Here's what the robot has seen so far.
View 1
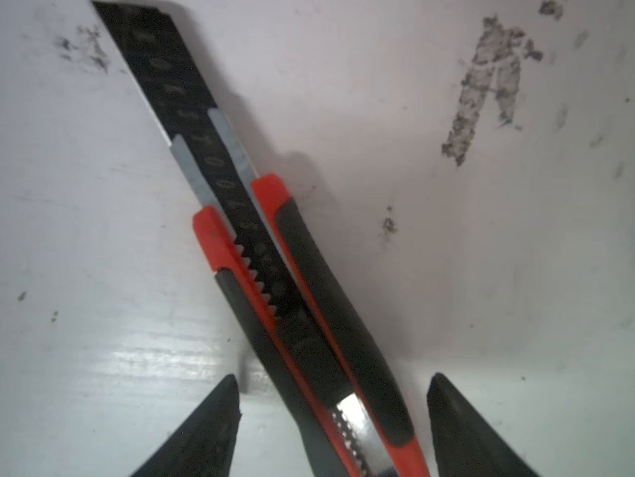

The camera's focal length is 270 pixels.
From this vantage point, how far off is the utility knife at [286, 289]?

The range from the camera to the utility knife at [286, 289] is 85mm.

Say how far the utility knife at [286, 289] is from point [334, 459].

Measured point to point, the utility knife at [286, 289] and point [334, 459] are 53mm apart.

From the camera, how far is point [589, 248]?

Judging by eye, point [589, 248] is 101mm from the camera.

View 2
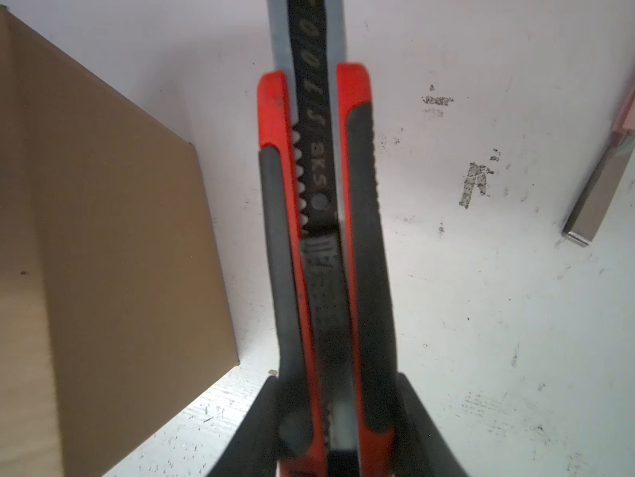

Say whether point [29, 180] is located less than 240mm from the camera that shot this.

Yes

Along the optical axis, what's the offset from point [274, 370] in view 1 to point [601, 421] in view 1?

Relative to point [274, 370] in view 1, point [601, 421] in view 1 is further back by 35mm.

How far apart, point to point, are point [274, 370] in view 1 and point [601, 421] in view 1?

The Euclidean distance from point [274, 370] in view 1 to point [601, 421] in view 1 measures 159mm.

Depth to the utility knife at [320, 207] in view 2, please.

The utility knife at [320, 207] in view 2 is at a depth of 71mm.

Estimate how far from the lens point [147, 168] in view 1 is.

The camera depth at point [147, 168] in view 1 is 87mm.

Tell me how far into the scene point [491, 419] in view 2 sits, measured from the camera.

The camera's distance to point [491, 419] in view 2 comes out to 241mm.

